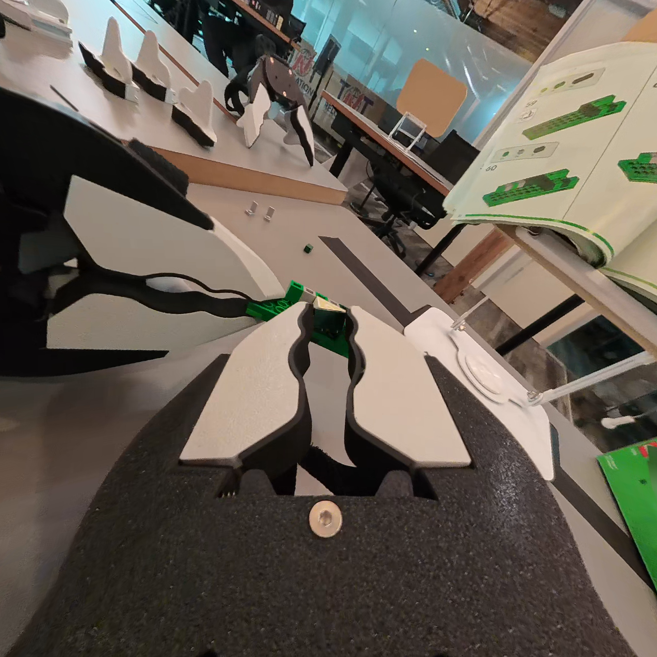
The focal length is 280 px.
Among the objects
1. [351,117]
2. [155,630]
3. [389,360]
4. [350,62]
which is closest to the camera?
[155,630]

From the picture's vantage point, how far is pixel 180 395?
0.08 metres

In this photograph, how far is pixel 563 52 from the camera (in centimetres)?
254.5

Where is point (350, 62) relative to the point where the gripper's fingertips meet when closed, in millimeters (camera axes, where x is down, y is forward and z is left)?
(-3601, 3598, -304)

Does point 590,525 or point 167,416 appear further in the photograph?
point 590,525

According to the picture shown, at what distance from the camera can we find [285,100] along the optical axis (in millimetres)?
453

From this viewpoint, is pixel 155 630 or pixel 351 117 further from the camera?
pixel 351 117

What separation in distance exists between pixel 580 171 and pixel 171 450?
13.37 inches

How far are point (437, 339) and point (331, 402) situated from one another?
0.22m

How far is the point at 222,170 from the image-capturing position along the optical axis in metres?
0.34

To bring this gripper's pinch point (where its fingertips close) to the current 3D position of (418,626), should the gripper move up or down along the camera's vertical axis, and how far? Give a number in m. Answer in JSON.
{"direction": "down", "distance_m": 0.051}

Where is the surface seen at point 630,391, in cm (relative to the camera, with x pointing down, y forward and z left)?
(62.0, 270.6, -296.7)

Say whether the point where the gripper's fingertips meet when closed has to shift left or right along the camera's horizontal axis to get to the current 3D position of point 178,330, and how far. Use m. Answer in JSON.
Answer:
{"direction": "left", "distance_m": 0.067}

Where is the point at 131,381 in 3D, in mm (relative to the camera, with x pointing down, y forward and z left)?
(30, 157, 112)

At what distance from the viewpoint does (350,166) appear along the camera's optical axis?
2.32 metres

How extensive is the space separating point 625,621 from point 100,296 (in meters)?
0.43

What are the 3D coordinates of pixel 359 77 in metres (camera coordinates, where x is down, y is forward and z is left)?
(-3.405, 3.734, -0.420)

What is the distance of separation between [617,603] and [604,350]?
13.150 feet

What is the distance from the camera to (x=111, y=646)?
37 mm

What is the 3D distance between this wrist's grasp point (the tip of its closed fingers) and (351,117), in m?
1.90

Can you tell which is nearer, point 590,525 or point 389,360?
point 389,360

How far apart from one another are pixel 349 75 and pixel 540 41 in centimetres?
219.8

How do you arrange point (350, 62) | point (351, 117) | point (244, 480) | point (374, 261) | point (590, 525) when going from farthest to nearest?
point (350, 62) > point (351, 117) > point (374, 261) > point (590, 525) > point (244, 480)

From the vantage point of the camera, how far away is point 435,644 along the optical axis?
37mm

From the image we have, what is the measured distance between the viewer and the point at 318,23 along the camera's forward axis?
151.17 inches

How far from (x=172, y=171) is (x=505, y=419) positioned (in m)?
0.39

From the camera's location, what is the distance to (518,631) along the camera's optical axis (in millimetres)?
38
